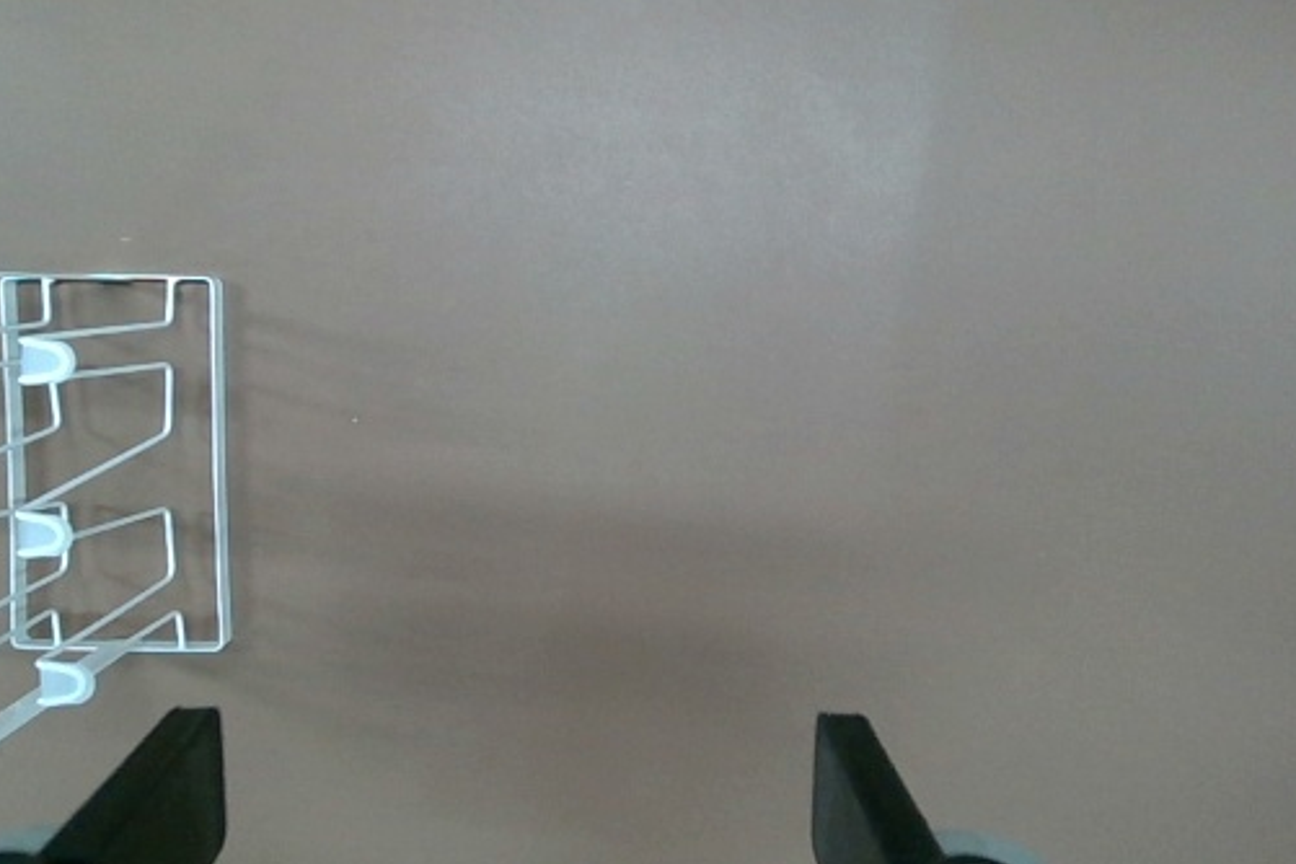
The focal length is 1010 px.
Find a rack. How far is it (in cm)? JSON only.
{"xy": [99, 485], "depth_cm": 61.2}
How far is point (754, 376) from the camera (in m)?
0.588
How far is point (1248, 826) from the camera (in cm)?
59.6
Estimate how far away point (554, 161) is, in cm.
58.3
